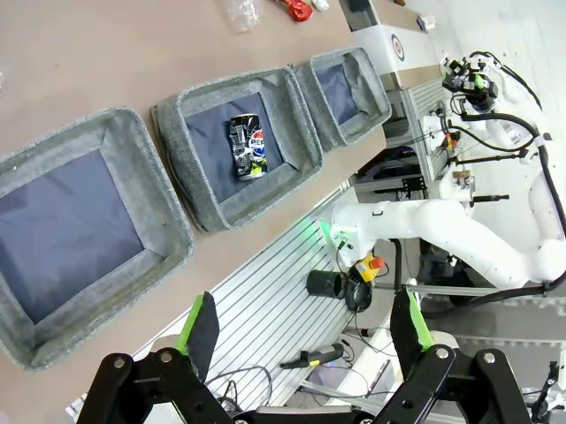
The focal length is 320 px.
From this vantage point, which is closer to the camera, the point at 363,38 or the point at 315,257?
the point at 315,257

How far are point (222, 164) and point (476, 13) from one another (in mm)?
3572

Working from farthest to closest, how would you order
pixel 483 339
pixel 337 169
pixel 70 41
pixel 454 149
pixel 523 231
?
pixel 523 231, pixel 483 339, pixel 454 149, pixel 337 169, pixel 70 41

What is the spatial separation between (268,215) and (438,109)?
6.943ft

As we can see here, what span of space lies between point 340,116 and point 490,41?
3.13 meters

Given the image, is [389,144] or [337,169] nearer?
[337,169]

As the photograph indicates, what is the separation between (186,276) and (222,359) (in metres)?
0.31

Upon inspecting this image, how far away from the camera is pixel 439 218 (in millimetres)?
759

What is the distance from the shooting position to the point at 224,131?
54.9cm

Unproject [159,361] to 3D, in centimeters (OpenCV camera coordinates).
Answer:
(-4.3, 4.9, 9.6)

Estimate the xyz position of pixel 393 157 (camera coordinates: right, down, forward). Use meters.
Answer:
(0.857, -0.474, 2.410)

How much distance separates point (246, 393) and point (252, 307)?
0.750 ft

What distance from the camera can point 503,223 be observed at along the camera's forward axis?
10.844 ft

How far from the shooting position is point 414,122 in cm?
178.2

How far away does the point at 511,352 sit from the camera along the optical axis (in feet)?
7.42

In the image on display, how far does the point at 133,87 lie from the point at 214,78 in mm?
163

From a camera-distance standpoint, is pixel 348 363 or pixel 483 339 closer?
pixel 348 363

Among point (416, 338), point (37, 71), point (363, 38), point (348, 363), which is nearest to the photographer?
point (416, 338)

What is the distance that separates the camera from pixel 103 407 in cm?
7.3

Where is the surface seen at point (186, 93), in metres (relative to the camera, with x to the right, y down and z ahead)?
(-0.135, -0.171, 0.403)

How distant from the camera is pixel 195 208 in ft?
1.59

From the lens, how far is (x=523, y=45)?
231.8cm

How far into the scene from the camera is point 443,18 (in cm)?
272.7
